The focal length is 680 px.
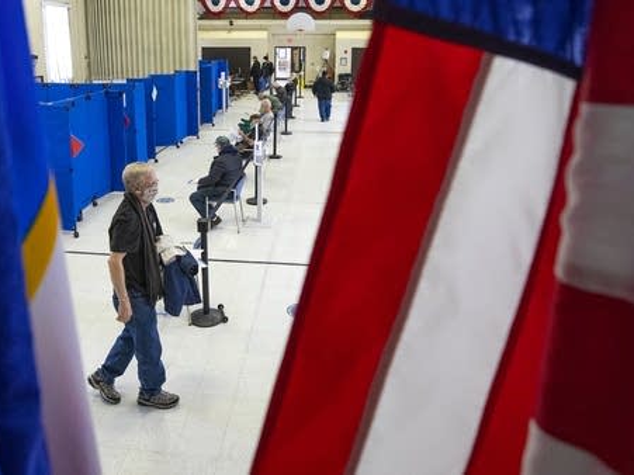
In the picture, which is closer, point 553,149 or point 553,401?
point 553,401

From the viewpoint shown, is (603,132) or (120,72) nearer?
(603,132)

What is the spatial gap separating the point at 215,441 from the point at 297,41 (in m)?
27.5

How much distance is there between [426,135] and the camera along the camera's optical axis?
2.93 feet

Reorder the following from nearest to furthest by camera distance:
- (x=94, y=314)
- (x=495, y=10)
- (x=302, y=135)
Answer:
(x=495, y=10) → (x=94, y=314) → (x=302, y=135)

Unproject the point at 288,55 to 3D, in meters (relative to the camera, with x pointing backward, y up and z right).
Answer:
(-30.26, 8.12, -1.25)

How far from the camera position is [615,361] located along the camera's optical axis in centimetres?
62

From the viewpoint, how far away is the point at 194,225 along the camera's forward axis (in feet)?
29.1

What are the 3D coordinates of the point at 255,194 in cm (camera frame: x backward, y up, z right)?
(-1058, 67, -96)

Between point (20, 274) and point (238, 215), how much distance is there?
8.86 metres

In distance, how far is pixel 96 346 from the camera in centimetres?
551

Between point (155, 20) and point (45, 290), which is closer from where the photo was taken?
point (45, 290)

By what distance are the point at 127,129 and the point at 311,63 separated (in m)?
20.8

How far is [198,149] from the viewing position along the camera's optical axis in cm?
1458

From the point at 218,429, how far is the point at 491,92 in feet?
12.8

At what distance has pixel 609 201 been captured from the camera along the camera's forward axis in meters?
0.59

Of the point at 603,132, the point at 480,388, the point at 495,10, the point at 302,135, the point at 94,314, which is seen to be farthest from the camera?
the point at 302,135

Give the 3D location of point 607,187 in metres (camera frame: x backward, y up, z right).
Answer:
(-0.59, 0.04, 0.26)

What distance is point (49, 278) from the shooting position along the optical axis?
2.83 feet

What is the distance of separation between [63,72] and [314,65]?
13.5 m

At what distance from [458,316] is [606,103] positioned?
1.48 ft

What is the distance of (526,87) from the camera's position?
34.7 inches

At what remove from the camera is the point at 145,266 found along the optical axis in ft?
14.4
